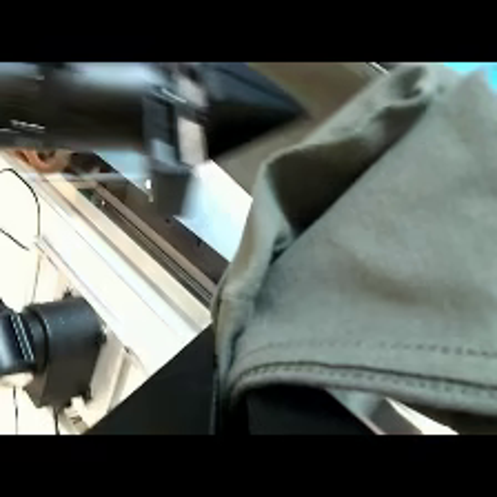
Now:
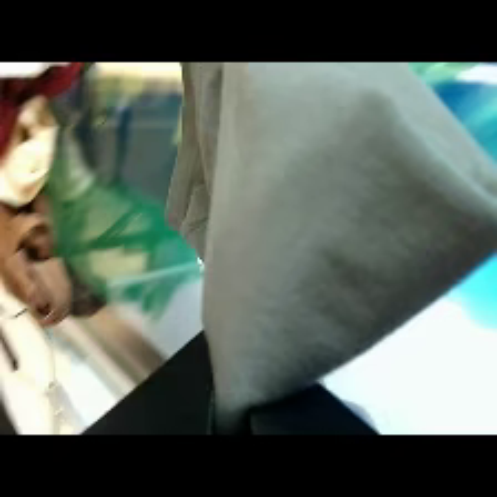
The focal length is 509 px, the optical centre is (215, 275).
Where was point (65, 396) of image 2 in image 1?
[45, 249]
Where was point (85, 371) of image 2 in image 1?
[73, 225]
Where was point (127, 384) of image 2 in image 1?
[119, 235]
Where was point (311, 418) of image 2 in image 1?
on the gripper
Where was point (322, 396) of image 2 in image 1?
on the gripper
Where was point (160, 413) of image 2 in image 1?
on the gripper
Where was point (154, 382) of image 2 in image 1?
on the gripper
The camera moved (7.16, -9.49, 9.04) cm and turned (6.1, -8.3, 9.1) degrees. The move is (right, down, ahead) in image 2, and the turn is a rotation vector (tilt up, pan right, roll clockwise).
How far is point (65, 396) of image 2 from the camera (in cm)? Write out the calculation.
Match in image 1: (45, 249)
Lens distortion: small
Without the rotation = (45, 249) rotated by (-6.1, 8.3, -9.1) degrees = (125, 324)
Disparity in y = 324 - 396 = -72 px
Pixels from centre = 324 - 275 = 49 px
Depth = (focal length * move down - pixels from centre * move ahead) / disparity = (509 * (-9.49) - 49 * 9.04) / (-72) = (-4830.41 - 442.96) / (-72) = -5273.37 / (-72) = 73.2 cm
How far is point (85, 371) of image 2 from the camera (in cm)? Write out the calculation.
Match in image 1: (73, 225)
Lens distortion: small
Without the rotation = (73, 225) rotated by (-6.1, 8.3, -9.1) degrees = (148, 296)
Disparity in y = 296 - 371 = -75 px
Pixels from centre = 296 - 275 = 21 px
Depth = (focal length * move down - pixels from centre * move ahead) / disparity = (509 * (-9.49) - 21 * 9.04) / (-75) = (-4830.41 - 189.84) / (-75) = -5020.25 / (-75) = 66.9 cm
